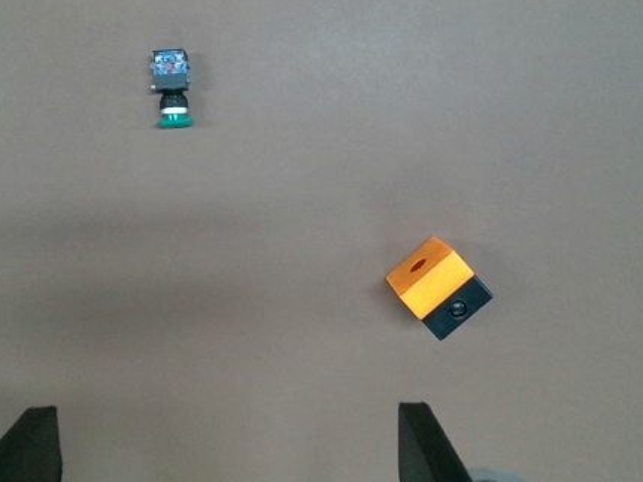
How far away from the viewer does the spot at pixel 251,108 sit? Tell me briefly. Roughly 61.3 centimetres from the viewpoint.
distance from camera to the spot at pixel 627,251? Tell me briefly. 68.5 centimetres, roughly.
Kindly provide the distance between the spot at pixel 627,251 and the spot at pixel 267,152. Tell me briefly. Somewhere around 42.1 centimetres.
